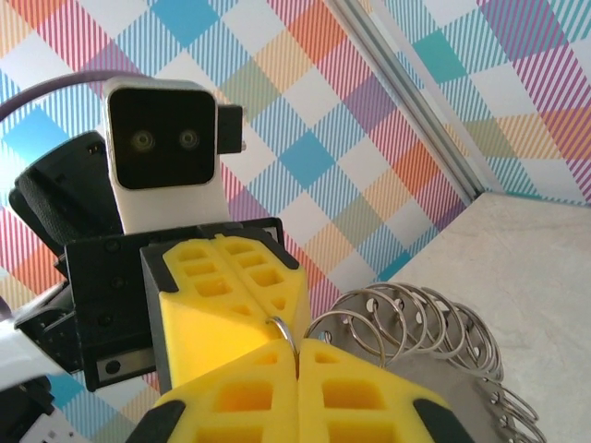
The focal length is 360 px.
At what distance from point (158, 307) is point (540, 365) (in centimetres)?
47.8

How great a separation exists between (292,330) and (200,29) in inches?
27.64

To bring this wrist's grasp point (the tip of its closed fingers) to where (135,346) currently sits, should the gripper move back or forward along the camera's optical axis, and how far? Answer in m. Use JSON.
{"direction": "forward", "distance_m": 0.061}

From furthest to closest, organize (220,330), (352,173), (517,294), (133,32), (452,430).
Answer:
(352,173) > (133,32) > (517,294) > (220,330) > (452,430)

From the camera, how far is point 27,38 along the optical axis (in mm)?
611

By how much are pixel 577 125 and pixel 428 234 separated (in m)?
0.389

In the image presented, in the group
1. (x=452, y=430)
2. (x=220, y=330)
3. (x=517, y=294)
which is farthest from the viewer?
(x=517, y=294)

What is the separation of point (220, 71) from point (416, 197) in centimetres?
48.8

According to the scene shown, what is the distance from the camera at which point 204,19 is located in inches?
25.91

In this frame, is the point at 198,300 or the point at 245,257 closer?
the point at 198,300

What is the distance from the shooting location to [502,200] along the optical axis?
27.64 inches

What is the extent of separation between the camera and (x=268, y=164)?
0.729 metres

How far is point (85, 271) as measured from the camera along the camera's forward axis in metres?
0.139

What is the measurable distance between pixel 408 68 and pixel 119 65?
541 millimetres

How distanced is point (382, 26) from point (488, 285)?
49.9cm

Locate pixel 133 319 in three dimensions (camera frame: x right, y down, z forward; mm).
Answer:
(-66, 41, 151)

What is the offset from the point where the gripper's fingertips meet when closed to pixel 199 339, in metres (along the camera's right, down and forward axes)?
(-0.027, -0.003, 0.008)

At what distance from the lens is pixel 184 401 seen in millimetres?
63

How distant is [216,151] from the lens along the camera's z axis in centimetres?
16.2

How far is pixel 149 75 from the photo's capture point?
65.8 centimetres

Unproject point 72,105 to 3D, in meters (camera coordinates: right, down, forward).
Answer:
(-0.391, -0.209, 0.643)

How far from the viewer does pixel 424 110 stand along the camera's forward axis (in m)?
0.747

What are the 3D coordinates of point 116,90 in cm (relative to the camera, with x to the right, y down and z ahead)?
(-6.4, -4.9, 13.3)

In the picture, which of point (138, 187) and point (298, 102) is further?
point (298, 102)

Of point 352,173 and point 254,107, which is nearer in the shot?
point 254,107

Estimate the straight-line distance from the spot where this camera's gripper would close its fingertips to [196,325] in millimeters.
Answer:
30

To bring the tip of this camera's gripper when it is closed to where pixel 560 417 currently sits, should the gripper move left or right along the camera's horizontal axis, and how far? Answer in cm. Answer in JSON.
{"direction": "right", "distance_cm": 27.6}
